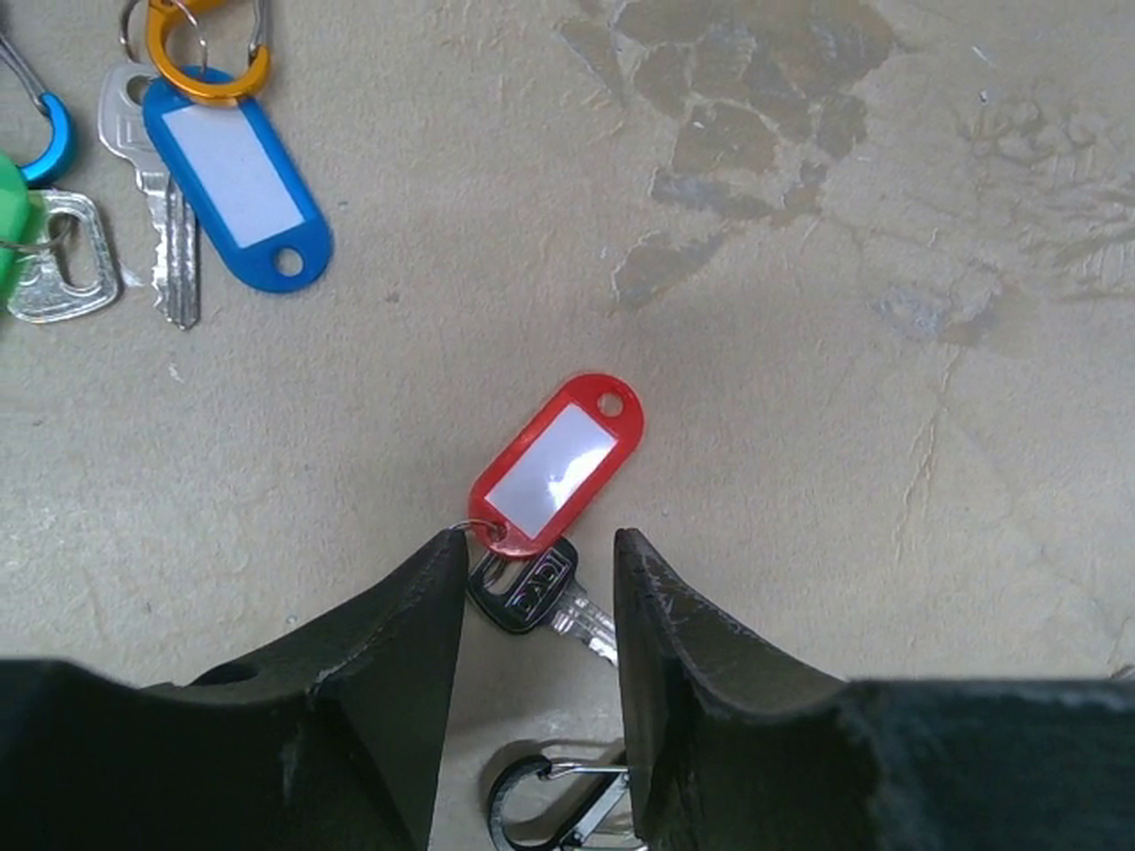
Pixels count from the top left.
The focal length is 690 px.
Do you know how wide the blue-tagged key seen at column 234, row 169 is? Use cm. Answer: I'd put it at 2.2 centimeters.
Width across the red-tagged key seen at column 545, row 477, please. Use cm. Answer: Probably around 2.2 centimeters.
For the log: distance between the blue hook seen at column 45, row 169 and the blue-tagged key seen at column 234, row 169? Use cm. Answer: They're about 3.3 centimeters apart.
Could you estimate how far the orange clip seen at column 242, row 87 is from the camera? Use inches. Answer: Roughly 5.4 inches.
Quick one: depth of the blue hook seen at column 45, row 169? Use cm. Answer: Depth: 12.9 centimeters.
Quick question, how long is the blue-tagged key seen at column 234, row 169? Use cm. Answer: Maybe 4.2 centimeters.
